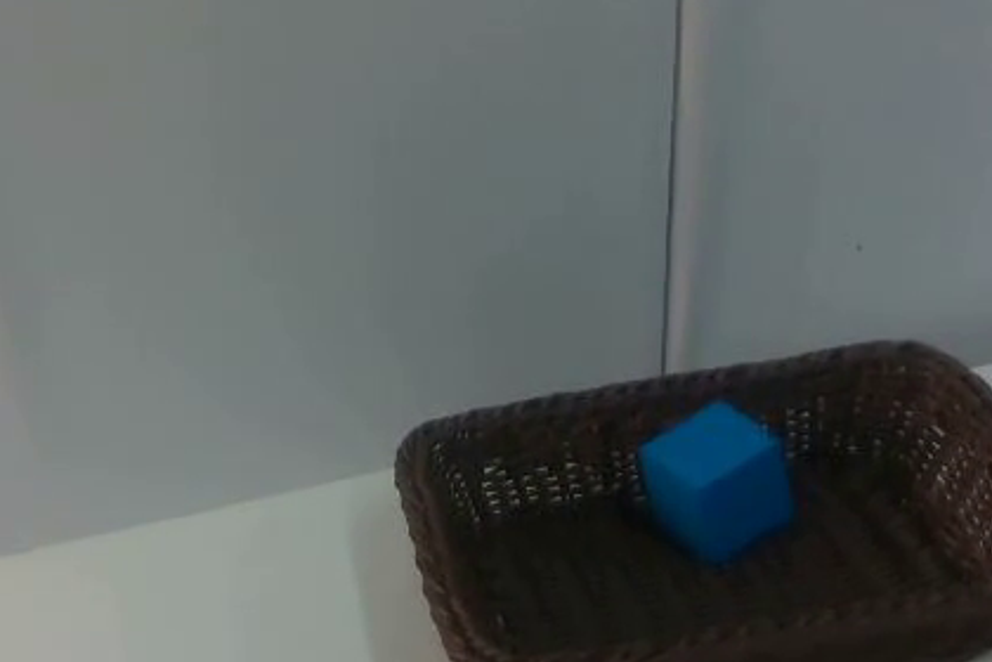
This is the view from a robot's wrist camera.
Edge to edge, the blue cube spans 7.0 centimeters.
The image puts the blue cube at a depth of 68.3 centimeters.
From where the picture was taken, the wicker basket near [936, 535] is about 71.2 centimeters away.
